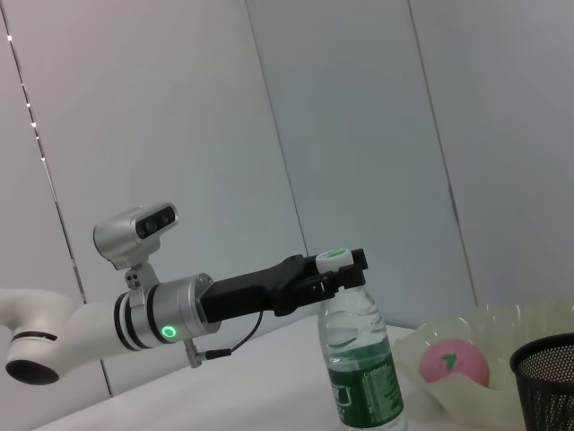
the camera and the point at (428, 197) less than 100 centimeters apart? Yep
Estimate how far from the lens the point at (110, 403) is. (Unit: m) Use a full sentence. The point at (110, 403) is at a depth of 0.805 meters.
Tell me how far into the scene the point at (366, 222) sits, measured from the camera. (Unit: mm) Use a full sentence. From the viewpoint of this photo, the point at (366, 222) is 843 millimeters away.
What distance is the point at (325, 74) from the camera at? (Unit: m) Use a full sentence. Measured from the camera, the point at (325, 74) is 0.841 meters away.
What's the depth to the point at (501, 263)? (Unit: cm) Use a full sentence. Relative to the camera, the point at (501, 263) sits at a depth of 64.2 centimeters.
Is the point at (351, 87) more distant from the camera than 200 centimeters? Nope
